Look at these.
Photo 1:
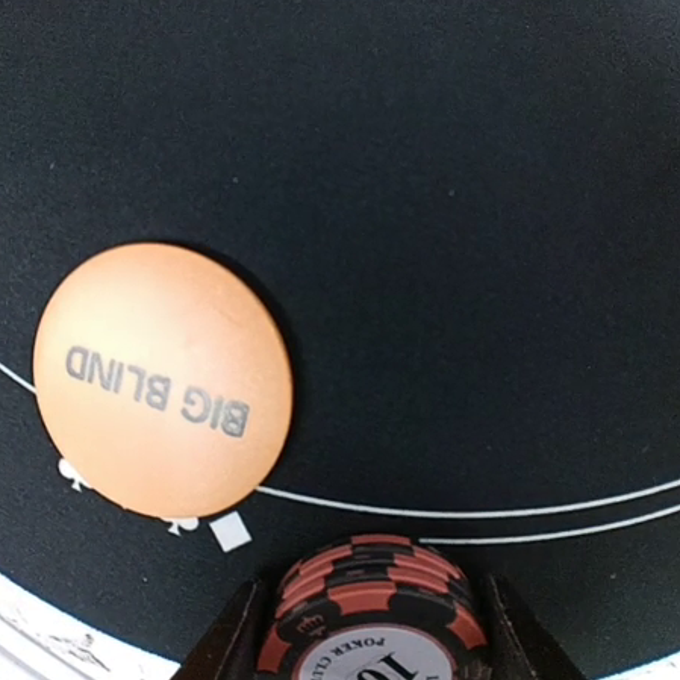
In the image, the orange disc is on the left.
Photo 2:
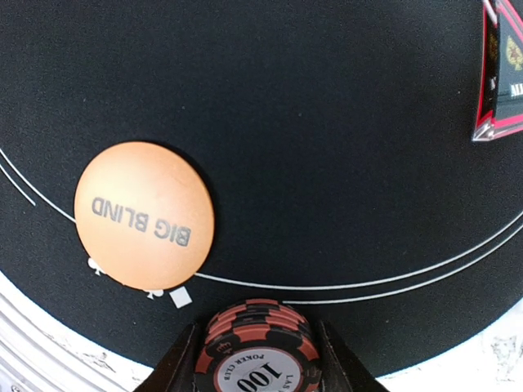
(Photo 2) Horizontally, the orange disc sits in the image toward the left.
